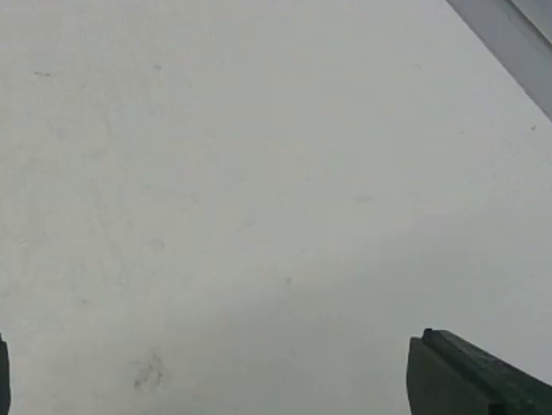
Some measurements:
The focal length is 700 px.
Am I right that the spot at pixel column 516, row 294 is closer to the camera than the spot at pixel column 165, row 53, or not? yep
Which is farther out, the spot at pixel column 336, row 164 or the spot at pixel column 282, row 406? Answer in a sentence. In this photo, of the spot at pixel column 336, row 164 and the spot at pixel column 282, row 406, the more distant one is the spot at pixel column 336, row 164.
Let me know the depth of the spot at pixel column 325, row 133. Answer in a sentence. The camera's distance to the spot at pixel column 325, row 133 comes out to 279 millimeters.
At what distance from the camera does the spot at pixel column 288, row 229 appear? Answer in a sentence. The spot at pixel column 288, row 229 is at a depth of 250 millimeters.
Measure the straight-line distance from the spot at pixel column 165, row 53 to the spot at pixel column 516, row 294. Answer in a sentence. The Euclidean distance from the spot at pixel column 165, row 53 to the spot at pixel column 516, row 294 measures 171 millimeters.
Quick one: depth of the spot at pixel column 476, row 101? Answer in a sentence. The z-distance from the camera to the spot at pixel column 476, row 101 is 295 millimeters.
